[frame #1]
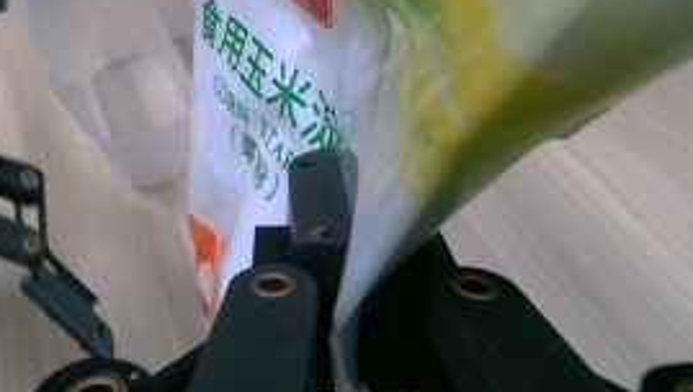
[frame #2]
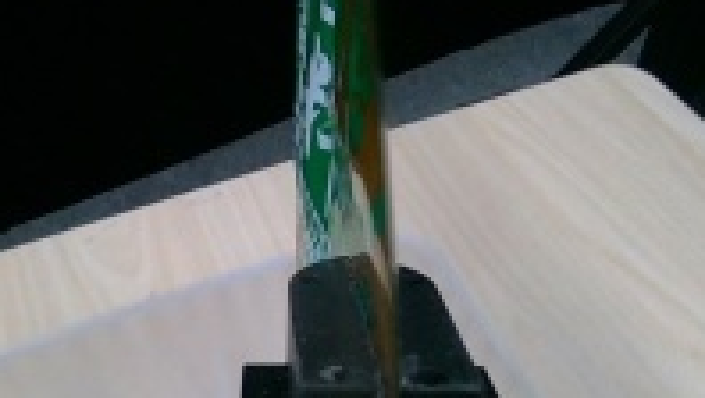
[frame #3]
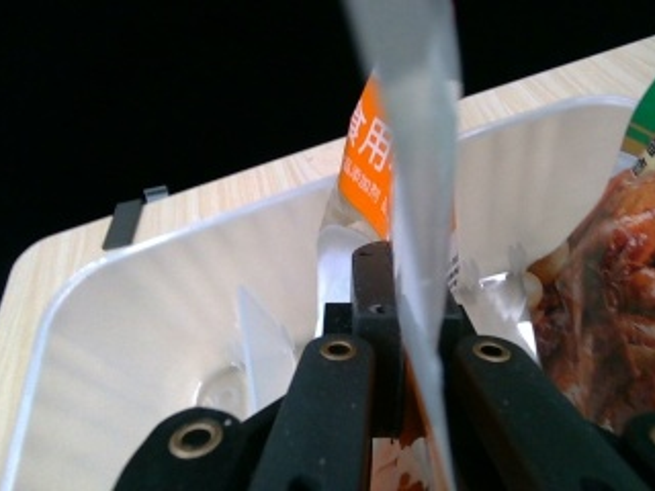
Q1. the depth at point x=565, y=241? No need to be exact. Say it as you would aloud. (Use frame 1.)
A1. thirty centimetres

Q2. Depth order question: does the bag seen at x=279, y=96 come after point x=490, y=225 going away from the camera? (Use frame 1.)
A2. no

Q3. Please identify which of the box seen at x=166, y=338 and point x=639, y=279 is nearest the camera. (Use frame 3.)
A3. point x=639, y=279

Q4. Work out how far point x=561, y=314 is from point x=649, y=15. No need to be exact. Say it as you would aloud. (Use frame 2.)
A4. one hundred six centimetres

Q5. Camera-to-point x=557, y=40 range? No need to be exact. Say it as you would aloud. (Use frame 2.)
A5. one hundred forty-three centimetres

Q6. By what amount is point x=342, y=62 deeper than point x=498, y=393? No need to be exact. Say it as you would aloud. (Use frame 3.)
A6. sixty-seven centimetres

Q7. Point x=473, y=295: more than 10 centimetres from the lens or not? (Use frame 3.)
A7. yes

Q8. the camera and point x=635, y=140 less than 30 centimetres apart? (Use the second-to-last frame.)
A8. no

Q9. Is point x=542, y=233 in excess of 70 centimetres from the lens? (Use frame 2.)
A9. no

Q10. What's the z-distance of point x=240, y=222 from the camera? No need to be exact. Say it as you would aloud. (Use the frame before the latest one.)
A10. forty-four centimetres

